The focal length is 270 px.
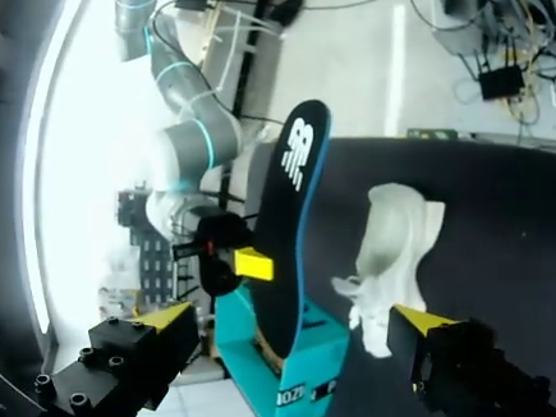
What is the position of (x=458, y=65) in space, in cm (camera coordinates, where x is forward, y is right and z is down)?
(85.1, 76.6, -61.8)

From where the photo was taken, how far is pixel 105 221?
2.66 m

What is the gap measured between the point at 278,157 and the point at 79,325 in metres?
3.99

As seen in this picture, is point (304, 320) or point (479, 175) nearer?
point (479, 175)

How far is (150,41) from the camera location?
0.50m

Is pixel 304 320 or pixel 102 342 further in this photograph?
pixel 304 320

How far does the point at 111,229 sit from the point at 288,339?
10.289 feet

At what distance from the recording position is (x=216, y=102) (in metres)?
0.49

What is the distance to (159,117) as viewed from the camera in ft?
8.93

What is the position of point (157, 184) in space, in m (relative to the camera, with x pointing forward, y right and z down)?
(0.444, -0.213, -0.041)

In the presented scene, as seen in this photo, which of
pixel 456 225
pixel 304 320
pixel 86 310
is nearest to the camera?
pixel 456 225

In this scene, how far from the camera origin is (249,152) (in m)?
3.01

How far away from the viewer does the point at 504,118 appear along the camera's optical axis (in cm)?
70.6

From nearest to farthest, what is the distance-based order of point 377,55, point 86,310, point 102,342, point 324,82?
point 102,342 < point 377,55 < point 324,82 < point 86,310

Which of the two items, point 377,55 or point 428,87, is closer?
point 428,87

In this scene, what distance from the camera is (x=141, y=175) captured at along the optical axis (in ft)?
9.05

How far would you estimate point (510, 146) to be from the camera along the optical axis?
0.871 feet

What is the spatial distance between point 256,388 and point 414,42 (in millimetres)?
1759

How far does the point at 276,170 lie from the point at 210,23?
305.6 centimetres

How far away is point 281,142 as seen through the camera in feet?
0.80

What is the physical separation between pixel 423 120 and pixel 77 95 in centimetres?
329.9

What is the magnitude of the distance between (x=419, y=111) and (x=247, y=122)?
89.58 inches

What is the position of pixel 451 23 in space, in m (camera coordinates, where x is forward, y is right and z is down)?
(0.654, 0.619, -0.675)
